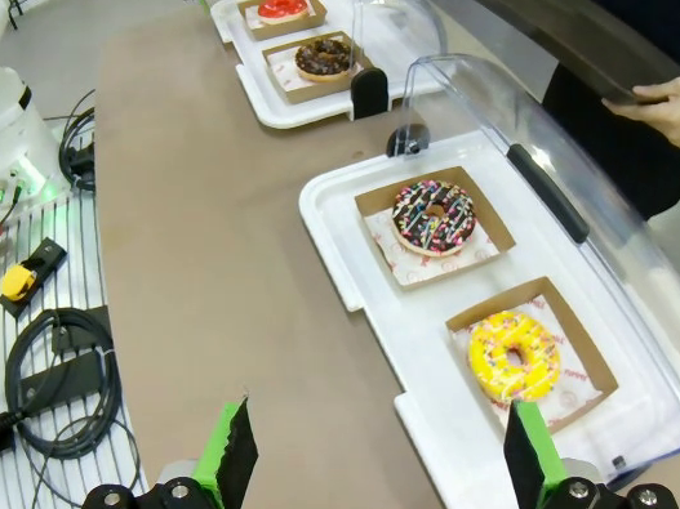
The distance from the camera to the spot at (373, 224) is 53.0 centimeters.
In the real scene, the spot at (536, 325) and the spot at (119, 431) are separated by 54.0 centimeters, point to point.
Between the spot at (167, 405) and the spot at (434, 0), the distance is 296.8 centimeters.
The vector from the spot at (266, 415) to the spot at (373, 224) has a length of 24.0 centimeters.
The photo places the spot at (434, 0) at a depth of 267.3 centimeters.
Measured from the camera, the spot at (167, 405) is 43.7 centimeters away.
